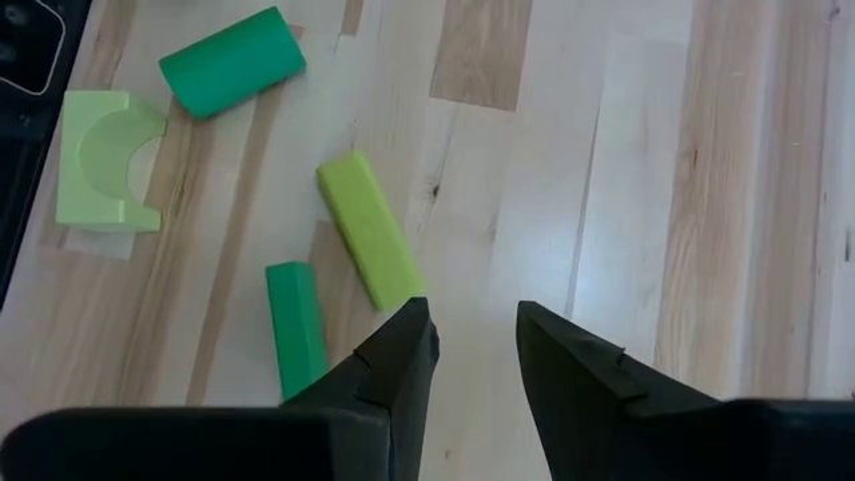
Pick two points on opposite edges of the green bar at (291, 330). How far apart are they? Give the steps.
Actual size ≈ 2.1 cm
Endpoints: (274, 333), (321, 326)
Apparent size = √((321 − 274)² + (333 − 326)²) = 48 px
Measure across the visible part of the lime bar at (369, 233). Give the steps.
Actual size ≈ 2.6 cm
Endpoints: (345, 244), (396, 221)
Apparent size = √((396 − 345)² + (244 − 221)²) = 56 px
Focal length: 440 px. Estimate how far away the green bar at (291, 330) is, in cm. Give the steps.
Distance from the camera = focal length × actual size / apparent size = 440 × 2.1 / 48 = 19.2 cm
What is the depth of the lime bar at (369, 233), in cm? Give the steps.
Distance from the camera = focal length × actual size / apparent size = 440 × 2.6 / 56 = 20.4 cm
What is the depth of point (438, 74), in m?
0.23
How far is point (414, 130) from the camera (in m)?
0.22
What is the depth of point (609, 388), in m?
0.06
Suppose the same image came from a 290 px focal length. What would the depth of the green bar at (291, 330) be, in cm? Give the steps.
Distance from the camera = focal length × actual size / apparent size = 290 × 2.1 / 48 = 12.7 cm
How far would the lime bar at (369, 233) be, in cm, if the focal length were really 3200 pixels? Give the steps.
Distance from the camera = focal length × actual size / apparent size = 3200 × 2.6 / 56 = 148.6 cm
